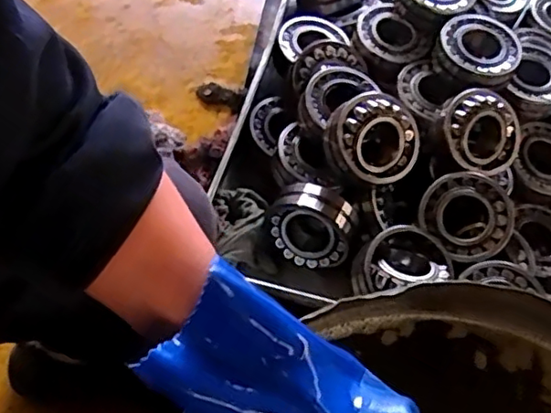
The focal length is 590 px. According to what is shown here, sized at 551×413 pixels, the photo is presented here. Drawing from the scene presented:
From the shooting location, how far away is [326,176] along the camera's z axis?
2.389ft

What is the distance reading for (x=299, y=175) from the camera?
0.714 m

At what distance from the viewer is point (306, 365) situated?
31.1cm

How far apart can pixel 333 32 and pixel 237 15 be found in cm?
29.2

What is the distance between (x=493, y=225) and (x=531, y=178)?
4.68 inches

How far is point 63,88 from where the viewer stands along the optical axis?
0.319 meters

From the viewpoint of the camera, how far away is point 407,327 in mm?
559

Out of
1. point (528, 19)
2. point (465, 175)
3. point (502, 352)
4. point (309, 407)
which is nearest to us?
point (309, 407)

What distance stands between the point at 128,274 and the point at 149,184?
0.052 metres

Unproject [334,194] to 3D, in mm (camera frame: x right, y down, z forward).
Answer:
(70, -14, 697)

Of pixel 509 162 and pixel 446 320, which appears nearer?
pixel 446 320

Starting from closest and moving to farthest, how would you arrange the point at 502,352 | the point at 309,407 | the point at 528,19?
the point at 309,407, the point at 502,352, the point at 528,19

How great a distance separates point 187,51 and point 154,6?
4.32 inches

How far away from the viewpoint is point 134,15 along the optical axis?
1.037 metres

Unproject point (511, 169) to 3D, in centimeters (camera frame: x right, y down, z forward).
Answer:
(30.1, -4.7, 75.7)

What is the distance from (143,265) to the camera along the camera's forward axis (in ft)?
1.091

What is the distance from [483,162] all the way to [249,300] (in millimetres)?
499

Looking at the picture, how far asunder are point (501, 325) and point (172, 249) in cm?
35.8

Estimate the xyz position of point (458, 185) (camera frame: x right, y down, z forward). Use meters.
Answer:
(0.215, -0.024, 0.698)

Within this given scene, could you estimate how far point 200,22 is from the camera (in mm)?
1039

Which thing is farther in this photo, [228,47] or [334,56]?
[228,47]

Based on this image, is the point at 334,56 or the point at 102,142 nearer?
the point at 102,142

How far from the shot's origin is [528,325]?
0.545 metres
